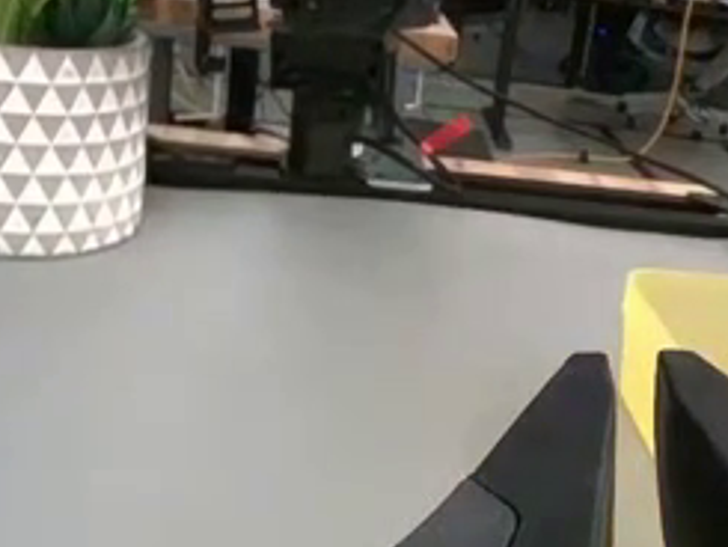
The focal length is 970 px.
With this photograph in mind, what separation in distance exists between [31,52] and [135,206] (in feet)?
0.397

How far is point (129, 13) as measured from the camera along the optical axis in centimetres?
60.0

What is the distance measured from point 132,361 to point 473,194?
349 mm

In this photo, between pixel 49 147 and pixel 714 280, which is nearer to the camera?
pixel 714 280

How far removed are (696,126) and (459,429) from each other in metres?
4.642

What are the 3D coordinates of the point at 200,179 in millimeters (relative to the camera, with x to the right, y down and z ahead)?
(-114, -70, 743)

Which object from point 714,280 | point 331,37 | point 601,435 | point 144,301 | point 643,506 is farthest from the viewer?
point 331,37

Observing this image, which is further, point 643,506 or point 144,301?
point 144,301

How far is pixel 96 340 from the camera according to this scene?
1.685 ft

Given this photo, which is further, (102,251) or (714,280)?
(102,251)

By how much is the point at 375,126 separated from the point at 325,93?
56 mm

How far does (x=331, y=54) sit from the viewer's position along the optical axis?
0.714 m

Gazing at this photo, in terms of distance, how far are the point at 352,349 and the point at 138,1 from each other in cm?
27.2

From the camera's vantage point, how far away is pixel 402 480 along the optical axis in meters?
0.418

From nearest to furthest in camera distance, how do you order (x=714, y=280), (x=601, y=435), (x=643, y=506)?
(x=601, y=435)
(x=643, y=506)
(x=714, y=280)

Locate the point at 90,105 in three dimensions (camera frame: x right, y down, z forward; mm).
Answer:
(-149, -96, 582)

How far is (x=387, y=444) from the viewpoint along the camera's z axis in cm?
44.4

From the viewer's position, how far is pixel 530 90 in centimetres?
480.3

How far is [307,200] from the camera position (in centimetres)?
73.1

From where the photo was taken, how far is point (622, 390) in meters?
0.494

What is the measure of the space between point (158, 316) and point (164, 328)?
1.7 centimetres

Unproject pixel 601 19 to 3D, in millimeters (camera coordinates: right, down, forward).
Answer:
(1166, -1248, 4574)

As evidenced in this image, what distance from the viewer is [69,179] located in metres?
0.592
